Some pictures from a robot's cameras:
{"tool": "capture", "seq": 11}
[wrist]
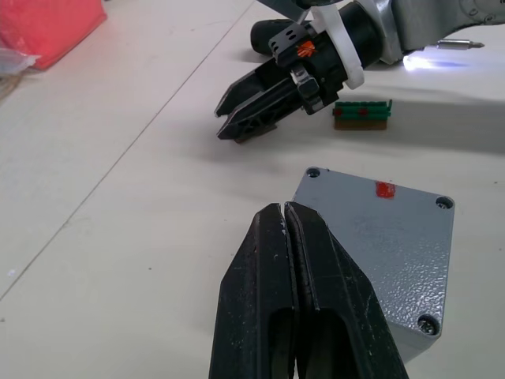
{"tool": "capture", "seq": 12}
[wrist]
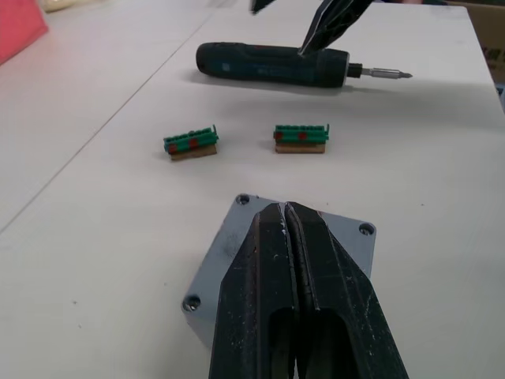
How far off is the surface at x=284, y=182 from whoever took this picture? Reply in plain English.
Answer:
I'd say 250 mm.
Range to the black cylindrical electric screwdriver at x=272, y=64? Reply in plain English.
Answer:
I'd say 329 mm.
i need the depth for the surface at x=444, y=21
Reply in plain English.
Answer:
About 469 mm from the camera.
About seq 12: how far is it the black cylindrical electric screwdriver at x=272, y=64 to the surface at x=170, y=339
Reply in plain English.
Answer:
About 275 mm apart.
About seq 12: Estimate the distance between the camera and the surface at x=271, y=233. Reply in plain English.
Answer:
Around 72 mm.
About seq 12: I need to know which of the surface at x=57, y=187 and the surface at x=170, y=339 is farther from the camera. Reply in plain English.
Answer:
Farther: the surface at x=57, y=187
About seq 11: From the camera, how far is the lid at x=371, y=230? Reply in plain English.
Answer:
I'd estimate 140 mm.
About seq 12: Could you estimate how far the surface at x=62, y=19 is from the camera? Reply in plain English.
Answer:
Looks like 551 mm.
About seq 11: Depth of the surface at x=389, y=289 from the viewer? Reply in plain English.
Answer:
The camera is 122 mm from the surface at x=389, y=289.
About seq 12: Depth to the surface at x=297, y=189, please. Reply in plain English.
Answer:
Roughly 243 mm.
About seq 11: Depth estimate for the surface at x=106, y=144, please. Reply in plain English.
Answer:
It's 311 mm away.
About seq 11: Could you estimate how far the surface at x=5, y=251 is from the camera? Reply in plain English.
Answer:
I'd estimate 246 mm.
